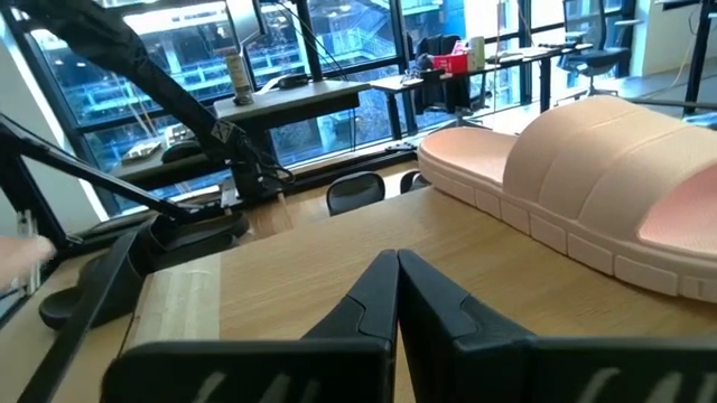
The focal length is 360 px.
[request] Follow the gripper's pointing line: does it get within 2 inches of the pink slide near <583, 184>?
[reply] no
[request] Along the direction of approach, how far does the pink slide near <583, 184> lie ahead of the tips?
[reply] 6.9 centimetres
